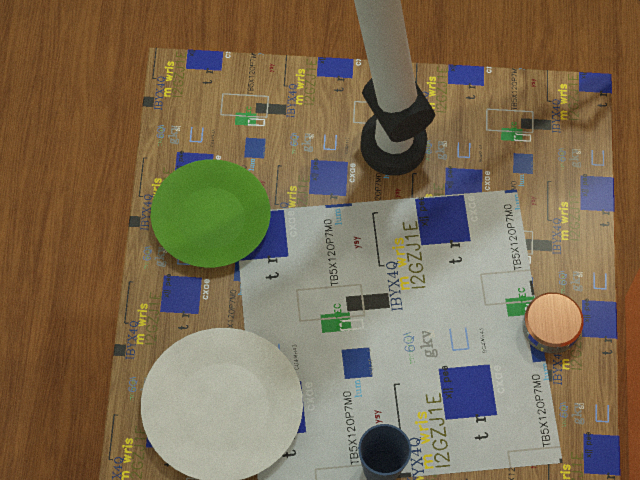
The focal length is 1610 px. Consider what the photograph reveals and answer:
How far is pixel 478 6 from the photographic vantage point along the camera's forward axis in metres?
3.646

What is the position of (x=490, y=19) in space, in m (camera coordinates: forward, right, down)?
(3.633, 0.385, -0.498)

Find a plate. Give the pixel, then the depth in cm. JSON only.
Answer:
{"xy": [221, 404], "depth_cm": 228.2}

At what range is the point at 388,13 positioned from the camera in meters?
2.024

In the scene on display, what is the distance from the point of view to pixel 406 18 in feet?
11.909

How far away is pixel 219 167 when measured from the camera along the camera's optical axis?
2422 mm

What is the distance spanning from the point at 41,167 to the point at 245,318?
4.099ft

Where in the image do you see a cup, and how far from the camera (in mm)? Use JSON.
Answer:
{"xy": [384, 452], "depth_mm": 2254}

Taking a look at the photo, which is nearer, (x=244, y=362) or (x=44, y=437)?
(x=244, y=362)

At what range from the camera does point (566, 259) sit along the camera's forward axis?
2390 mm

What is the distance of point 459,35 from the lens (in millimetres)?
3614

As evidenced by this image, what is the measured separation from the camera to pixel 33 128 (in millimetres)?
3497

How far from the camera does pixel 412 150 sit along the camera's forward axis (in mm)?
2421

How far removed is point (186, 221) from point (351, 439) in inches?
16.34

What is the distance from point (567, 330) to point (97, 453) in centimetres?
123.2

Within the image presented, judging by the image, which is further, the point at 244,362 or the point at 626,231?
the point at 626,231

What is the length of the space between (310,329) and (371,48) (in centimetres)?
44.7

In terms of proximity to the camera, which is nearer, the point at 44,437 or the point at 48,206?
the point at 44,437

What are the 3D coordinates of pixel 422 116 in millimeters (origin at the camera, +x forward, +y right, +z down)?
(2312, 147, -178)
